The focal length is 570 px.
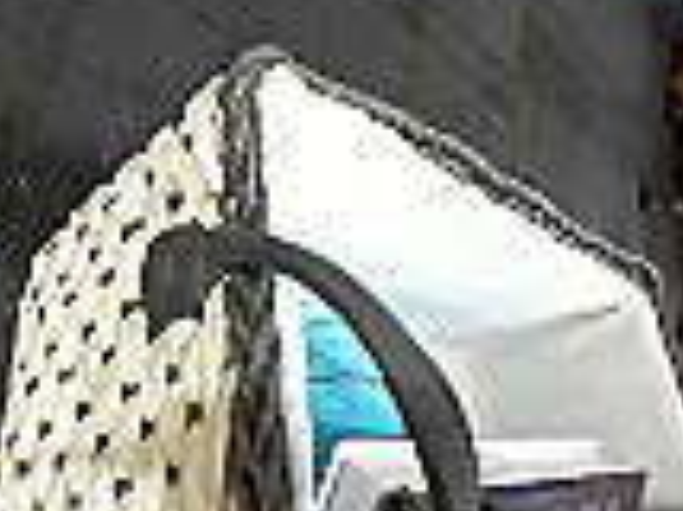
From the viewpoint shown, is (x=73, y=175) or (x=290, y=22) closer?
(x=73, y=175)

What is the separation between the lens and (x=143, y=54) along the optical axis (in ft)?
2.01

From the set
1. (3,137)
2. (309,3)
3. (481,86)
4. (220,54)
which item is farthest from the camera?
(481,86)

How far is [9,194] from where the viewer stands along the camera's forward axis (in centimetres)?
50.6

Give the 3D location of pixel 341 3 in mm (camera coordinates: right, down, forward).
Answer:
(-1, -362, 834)

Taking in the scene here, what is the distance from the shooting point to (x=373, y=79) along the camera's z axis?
2.851 ft

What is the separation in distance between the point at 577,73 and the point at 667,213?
469 millimetres

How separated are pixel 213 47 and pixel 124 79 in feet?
0.42

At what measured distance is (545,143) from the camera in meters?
1.22

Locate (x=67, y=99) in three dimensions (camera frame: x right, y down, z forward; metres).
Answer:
(-0.267, -0.152, 0.550)

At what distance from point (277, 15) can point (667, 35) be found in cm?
152.7

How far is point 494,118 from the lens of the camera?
42.99 inches

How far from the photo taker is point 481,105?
1068 millimetres

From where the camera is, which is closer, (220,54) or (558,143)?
(220,54)

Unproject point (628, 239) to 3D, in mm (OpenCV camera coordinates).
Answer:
(724, -40, 1477)

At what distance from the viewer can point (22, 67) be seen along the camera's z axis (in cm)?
52.5

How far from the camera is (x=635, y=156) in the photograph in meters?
1.55

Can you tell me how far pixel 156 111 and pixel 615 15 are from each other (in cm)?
138.9

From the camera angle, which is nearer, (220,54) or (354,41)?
(220,54)

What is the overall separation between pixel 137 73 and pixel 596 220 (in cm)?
111.5

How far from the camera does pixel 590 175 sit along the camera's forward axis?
1351 mm

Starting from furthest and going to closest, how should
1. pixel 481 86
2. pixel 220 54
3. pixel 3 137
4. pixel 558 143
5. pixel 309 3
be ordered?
pixel 558 143, pixel 481 86, pixel 309 3, pixel 220 54, pixel 3 137

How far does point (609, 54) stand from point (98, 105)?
1.35 meters
